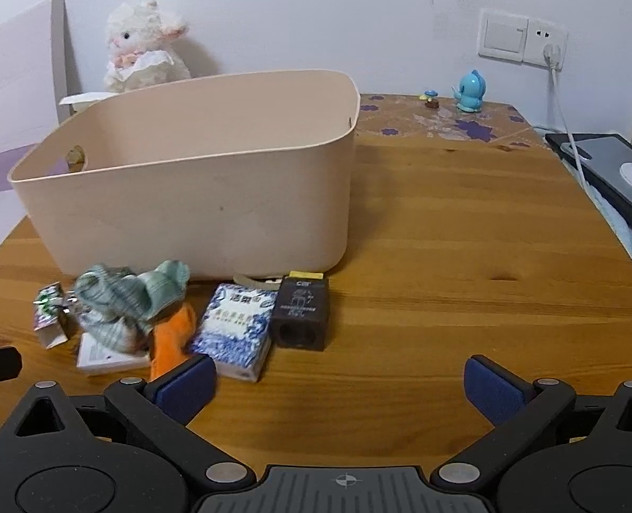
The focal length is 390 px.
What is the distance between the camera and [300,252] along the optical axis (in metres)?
0.290

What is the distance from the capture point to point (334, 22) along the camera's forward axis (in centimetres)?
60.2

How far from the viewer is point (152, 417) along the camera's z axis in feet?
0.242

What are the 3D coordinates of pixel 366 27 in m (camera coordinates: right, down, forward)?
(0.081, -0.402, 0.604)

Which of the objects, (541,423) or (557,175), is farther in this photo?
(557,175)

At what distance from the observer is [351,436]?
21.8 centimetres

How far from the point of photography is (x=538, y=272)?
1.020 ft

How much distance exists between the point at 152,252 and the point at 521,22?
69.7cm

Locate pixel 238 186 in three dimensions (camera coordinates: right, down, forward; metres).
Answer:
(-0.050, -0.044, 0.246)

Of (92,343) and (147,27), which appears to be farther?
(147,27)

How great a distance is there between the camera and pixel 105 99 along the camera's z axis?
1.286 feet

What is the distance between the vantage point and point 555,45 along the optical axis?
561 millimetres

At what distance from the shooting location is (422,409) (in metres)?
0.227

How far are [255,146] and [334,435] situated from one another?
329 mm

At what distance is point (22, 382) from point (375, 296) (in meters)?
0.305

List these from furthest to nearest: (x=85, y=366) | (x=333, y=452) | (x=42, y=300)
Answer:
1. (x=42, y=300)
2. (x=85, y=366)
3. (x=333, y=452)

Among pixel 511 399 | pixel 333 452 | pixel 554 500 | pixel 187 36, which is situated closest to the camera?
pixel 554 500

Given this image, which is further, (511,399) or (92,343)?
(92,343)

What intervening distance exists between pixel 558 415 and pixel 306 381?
196 mm

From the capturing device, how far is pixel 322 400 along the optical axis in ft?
0.781

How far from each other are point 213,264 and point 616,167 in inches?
26.45

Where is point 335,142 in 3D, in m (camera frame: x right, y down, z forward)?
(0.011, -0.070, 0.237)

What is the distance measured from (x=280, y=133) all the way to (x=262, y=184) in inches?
8.05
